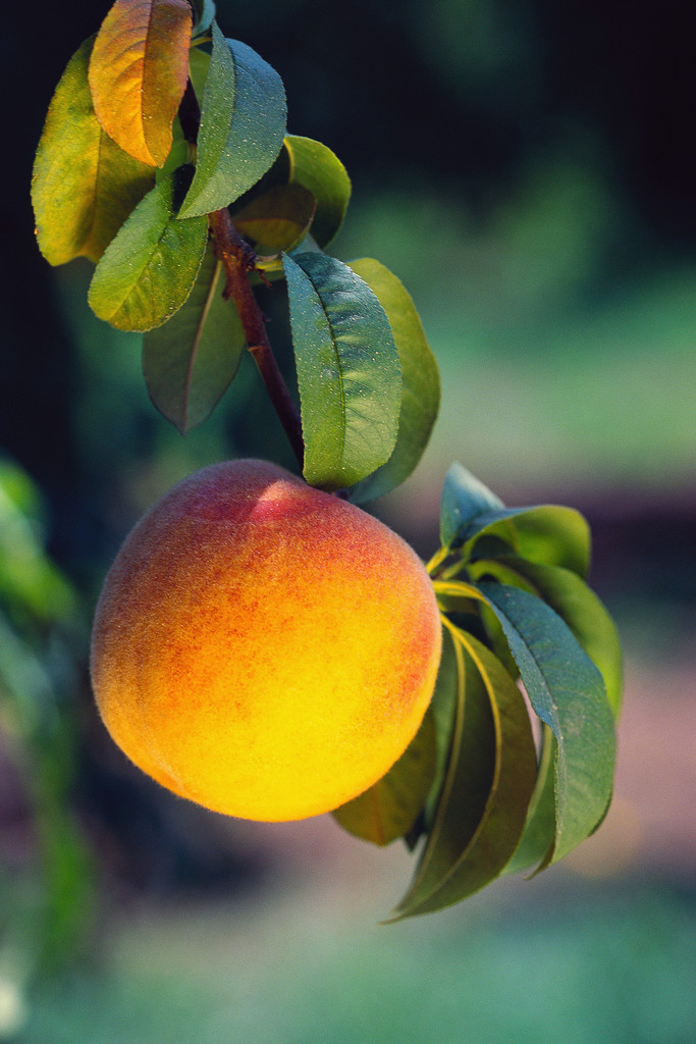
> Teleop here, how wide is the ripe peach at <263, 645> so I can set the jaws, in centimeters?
Something like 6.8 cm.
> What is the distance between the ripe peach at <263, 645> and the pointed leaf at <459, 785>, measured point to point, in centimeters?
Just about 9.4 cm.
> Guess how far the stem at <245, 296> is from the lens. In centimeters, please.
I'd say 27.8 cm.
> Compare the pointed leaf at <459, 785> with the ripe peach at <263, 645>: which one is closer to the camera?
The ripe peach, it seems.
